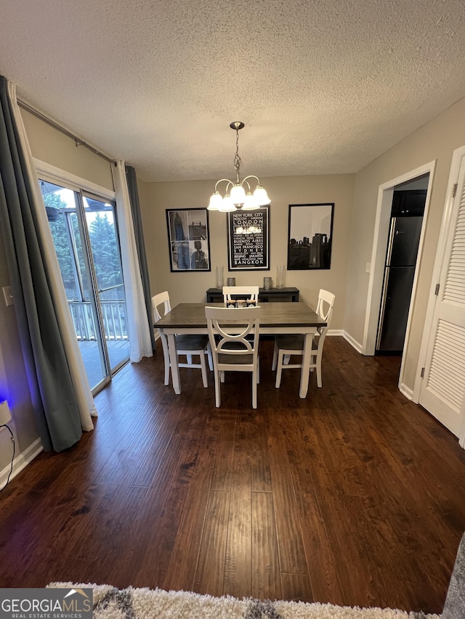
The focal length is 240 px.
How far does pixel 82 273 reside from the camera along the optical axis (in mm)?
2701

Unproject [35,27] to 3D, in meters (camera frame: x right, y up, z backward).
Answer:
(-0.95, 1.36, -1.18)

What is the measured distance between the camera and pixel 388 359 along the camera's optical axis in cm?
324

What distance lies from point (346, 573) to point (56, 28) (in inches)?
116

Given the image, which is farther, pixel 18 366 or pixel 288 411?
pixel 288 411

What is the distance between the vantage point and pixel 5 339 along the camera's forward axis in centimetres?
164

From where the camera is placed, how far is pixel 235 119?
81.1 inches

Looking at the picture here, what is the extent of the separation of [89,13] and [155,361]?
10.3 feet

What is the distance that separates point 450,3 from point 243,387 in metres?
2.88

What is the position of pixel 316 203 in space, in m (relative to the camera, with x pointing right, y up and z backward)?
(1.30, 1.64, -3.78)

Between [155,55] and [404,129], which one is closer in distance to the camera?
[155,55]

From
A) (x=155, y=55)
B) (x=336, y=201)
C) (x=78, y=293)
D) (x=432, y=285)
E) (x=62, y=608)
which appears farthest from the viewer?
(x=336, y=201)

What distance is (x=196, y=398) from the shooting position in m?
2.50

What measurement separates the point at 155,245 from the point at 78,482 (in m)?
3.36

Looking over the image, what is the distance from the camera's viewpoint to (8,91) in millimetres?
1540

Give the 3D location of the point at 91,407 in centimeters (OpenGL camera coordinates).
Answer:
(-129, -90, -224)

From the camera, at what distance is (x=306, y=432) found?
1996 millimetres

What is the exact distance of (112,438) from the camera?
1988 millimetres

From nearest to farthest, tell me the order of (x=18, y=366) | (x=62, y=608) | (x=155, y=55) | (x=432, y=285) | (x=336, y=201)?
(x=62, y=608), (x=155, y=55), (x=18, y=366), (x=432, y=285), (x=336, y=201)

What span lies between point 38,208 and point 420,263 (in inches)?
125

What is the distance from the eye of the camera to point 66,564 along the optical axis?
117cm

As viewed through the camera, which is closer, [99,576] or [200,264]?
[99,576]

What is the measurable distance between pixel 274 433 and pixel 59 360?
1.76 m
